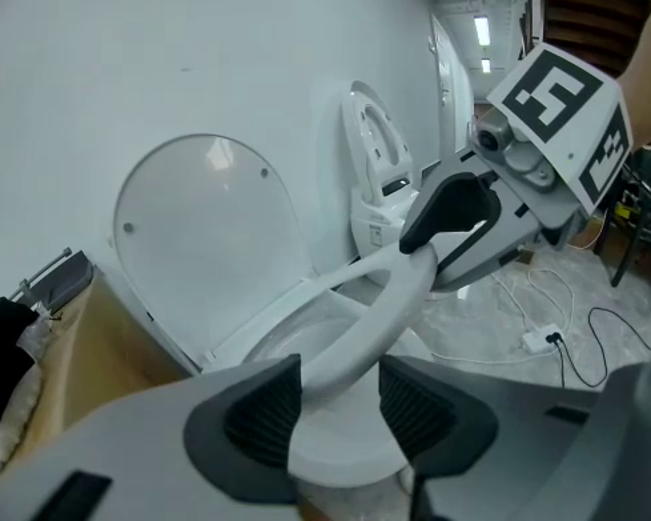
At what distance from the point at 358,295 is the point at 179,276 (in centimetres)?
84.1

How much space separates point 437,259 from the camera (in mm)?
154

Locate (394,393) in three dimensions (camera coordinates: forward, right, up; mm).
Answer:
(81, 32, -63)

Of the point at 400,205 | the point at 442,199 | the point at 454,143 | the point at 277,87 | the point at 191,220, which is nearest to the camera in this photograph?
the point at 442,199

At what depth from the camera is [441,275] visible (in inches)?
5.55

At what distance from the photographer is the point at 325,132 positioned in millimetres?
770

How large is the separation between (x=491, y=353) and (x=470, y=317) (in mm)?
190

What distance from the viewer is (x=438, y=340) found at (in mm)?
729

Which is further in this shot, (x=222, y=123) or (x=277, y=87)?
(x=277, y=87)

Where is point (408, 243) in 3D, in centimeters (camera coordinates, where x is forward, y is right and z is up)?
(18.0, 7.8, 1.6)

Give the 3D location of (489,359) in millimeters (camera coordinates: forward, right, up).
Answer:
(602, 634, -392)

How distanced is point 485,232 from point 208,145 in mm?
421

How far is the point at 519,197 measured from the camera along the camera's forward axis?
10.0 cm

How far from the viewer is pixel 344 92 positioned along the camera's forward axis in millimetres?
717

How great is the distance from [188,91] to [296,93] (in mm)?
389

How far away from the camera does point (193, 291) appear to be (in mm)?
337

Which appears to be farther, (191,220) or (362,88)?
(362,88)

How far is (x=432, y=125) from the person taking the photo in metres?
1.738

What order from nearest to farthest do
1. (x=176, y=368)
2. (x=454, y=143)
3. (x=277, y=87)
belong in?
(x=176, y=368)
(x=277, y=87)
(x=454, y=143)

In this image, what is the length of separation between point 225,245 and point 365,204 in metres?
0.647

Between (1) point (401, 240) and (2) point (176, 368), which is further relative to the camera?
(2) point (176, 368)

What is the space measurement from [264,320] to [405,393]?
415mm

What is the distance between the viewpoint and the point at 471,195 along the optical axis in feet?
0.517
